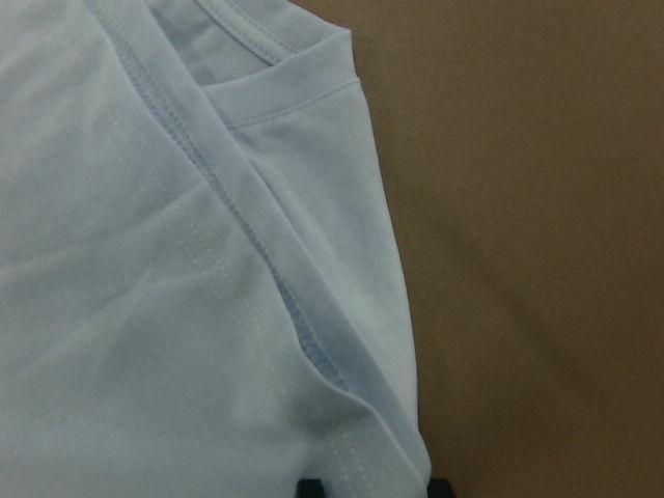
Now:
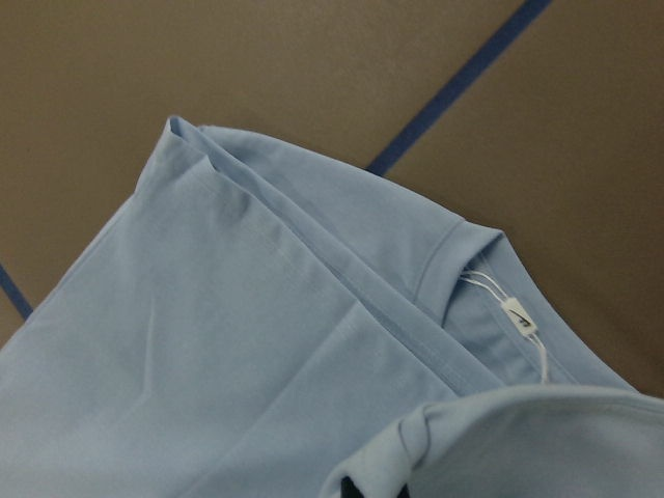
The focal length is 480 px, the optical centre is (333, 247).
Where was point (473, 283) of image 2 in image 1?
out of view
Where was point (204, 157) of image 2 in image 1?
out of view
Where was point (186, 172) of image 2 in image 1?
out of view
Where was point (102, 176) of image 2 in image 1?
out of view
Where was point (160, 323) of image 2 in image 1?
out of view
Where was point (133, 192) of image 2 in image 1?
out of view
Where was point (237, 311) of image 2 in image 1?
out of view
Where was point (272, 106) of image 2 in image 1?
out of view
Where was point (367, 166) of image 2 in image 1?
out of view
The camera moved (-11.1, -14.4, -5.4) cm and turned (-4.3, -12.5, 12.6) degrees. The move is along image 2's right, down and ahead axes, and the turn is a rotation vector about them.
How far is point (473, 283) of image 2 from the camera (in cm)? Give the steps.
Same point in image 1: out of view, so can't triangulate
Depth by eye ≈ 24.0 cm
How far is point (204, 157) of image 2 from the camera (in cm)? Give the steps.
Same point in image 1: out of view, so can't triangulate
Depth by eye ≈ 28.5 cm
